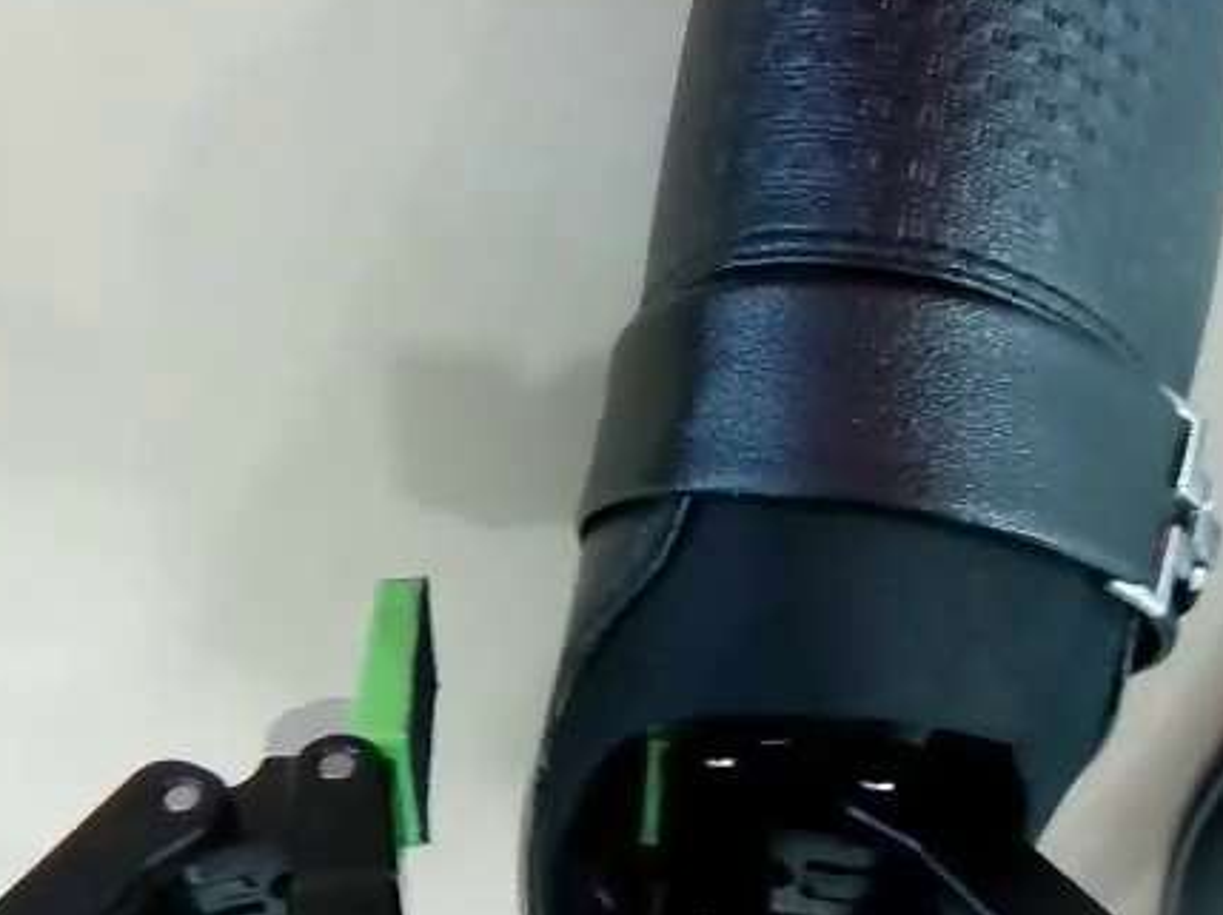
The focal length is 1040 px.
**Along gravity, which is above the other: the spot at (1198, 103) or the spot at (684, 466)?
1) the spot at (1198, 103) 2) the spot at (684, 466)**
2

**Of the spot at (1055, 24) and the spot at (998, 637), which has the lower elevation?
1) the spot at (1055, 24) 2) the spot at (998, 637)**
1

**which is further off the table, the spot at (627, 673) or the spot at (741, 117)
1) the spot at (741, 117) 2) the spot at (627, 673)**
2

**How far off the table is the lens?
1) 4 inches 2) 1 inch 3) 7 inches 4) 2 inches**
3

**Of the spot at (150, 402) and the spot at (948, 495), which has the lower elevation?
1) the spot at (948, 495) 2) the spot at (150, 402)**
2

